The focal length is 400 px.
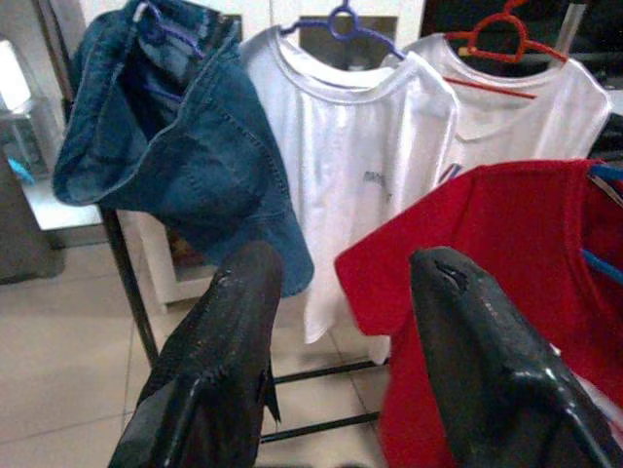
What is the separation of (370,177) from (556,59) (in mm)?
311

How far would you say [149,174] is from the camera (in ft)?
1.35

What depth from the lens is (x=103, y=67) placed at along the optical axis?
382 mm

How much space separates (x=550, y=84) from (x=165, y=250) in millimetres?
901

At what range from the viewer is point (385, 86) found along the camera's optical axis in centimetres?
48.7

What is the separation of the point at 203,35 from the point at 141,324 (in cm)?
49.8

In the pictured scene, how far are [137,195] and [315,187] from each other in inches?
9.60

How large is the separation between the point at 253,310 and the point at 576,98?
1.998 ft

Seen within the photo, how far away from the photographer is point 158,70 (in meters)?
0.42

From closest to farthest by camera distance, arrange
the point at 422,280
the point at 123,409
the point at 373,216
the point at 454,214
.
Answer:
the point at 422,280 → the point at 454,214 → the point at 373,216 → the point at 123,409

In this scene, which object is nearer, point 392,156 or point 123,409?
point 392,156

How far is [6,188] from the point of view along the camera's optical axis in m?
1.00

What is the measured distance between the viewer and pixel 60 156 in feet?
1.25

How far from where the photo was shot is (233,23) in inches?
15.48

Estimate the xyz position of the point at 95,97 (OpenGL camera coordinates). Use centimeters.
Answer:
(-21.6, 13.2, -38.4)

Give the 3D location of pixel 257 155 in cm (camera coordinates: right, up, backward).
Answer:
(-6.4, 8.5, -43.6)

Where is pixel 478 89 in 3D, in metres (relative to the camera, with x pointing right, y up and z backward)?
(0.240, 0.211, -0.577)

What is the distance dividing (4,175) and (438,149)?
3.457ft

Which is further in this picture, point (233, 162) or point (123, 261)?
point (123, 261)

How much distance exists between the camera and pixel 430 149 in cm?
51.0

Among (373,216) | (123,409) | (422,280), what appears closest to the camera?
(422,280)

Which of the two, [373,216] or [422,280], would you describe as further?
[373,216]

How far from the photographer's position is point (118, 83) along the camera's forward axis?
1.322ft
